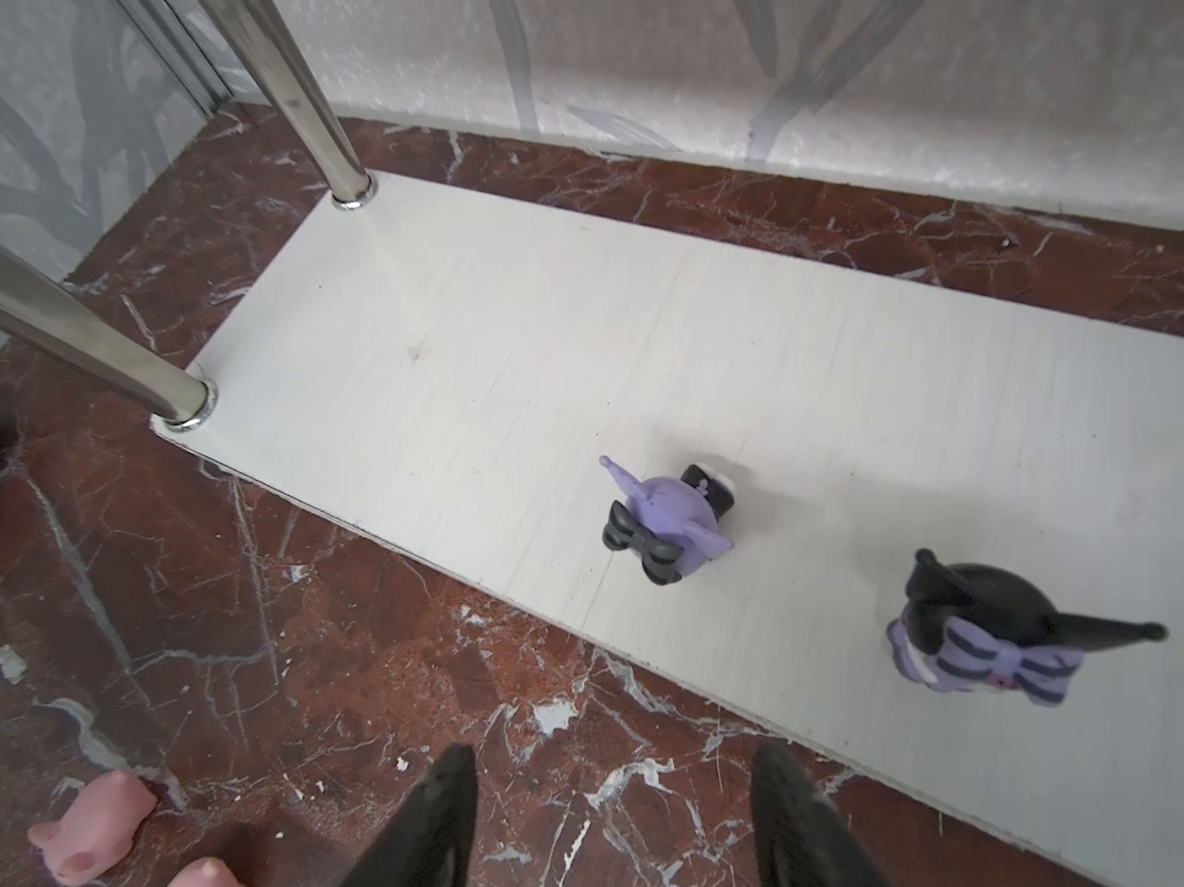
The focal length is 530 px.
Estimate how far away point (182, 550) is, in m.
0.33
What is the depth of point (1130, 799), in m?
0.16
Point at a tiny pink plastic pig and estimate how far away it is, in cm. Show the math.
Pixel: (85, 842)
Edge pixels: (75, 799), (120, 858)
Size in pixels = sqrt((120 - 75)^2 + (858 - 799)^2) = 74 px
Actual size: about 3.4 cm
Depth = focal length * actual size / size in pixels = 530 * 3.4 / 74 = 24.4 cm
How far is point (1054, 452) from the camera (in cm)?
20.7
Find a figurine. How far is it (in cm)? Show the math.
Pixel: (664, 525)
Edge pixels: (608, 520), (718, 520)
Size in pixels = 718 - 608 = 110 px
Actual size: about 3.8 cm
Depth = focal length * actual size / size in pixels = 530 * 3.8 / 110 = 18.3 cm
